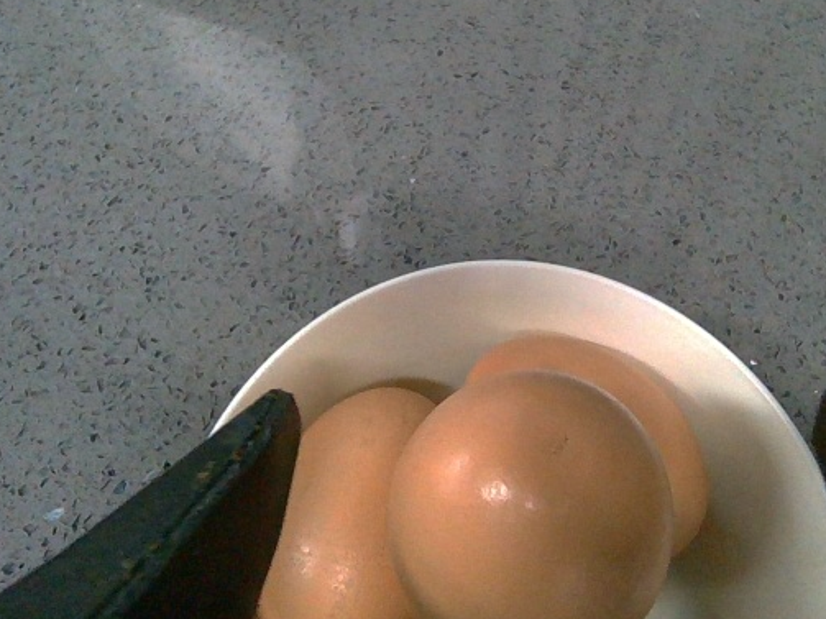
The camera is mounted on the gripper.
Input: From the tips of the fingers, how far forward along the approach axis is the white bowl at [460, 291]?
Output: Around 0.045 m.
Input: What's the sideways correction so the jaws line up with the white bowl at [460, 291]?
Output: Left by 0.015 m.
